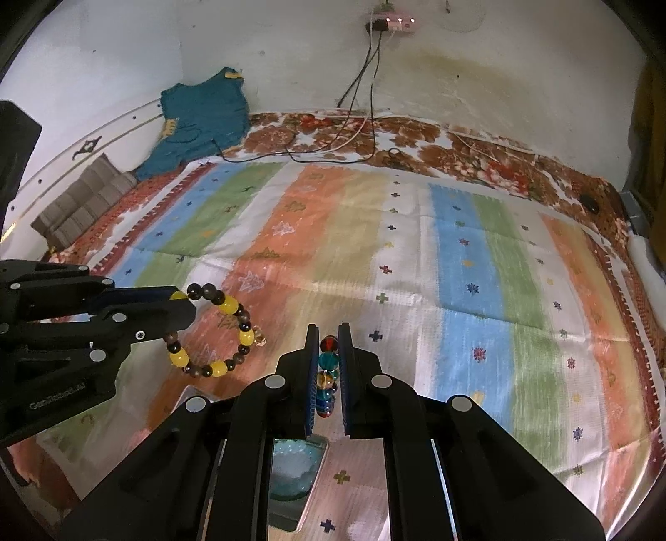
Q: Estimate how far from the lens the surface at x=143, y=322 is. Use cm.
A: About 9.5cm
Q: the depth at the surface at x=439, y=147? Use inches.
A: About 27.4in
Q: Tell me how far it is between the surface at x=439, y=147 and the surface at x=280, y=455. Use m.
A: About 0.856m
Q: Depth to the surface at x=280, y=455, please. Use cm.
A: About 20.4cm
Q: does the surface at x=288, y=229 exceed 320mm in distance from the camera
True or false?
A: True
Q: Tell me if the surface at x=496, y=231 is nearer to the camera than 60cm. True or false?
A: True
